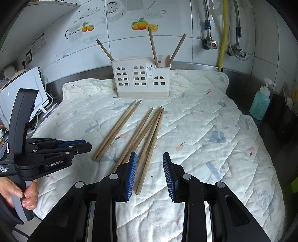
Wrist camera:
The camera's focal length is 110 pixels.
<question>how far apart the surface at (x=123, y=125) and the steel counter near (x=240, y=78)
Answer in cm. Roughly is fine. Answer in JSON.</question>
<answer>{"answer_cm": 52}</answer>
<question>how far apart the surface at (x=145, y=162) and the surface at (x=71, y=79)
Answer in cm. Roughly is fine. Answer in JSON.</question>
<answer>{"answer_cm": 55}</answer>
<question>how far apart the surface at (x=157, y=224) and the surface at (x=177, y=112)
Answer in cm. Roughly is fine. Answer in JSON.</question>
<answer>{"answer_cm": 27}</answer>
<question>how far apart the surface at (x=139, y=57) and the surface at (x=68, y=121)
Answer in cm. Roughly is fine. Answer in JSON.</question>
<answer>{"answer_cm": 34}</answer>
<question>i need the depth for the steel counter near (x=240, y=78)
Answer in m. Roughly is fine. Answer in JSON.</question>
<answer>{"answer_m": 0.36}</answer>
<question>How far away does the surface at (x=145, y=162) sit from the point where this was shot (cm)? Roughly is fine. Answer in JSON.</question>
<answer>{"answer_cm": 20}</answer>
